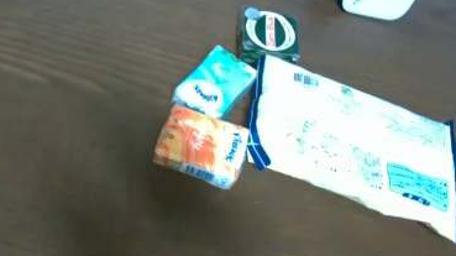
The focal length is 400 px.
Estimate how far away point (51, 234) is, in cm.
31.5
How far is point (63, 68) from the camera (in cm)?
38.8
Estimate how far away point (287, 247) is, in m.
0.35
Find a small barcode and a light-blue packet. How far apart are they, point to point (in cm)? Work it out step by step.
Small barcode: at (304, 78), depth ≈ 38.4 cm
Light-blue packet: at (211, 89), depth ≈ 37.0 cm
Difference across the image ≈ 9.1 cm
Depth difference = 38.4 - 37.0 = 1.4 cm
Total distance = √(difference across the image² + depth difference²) = √(9.1² + 1.4²) = 9.2 cm
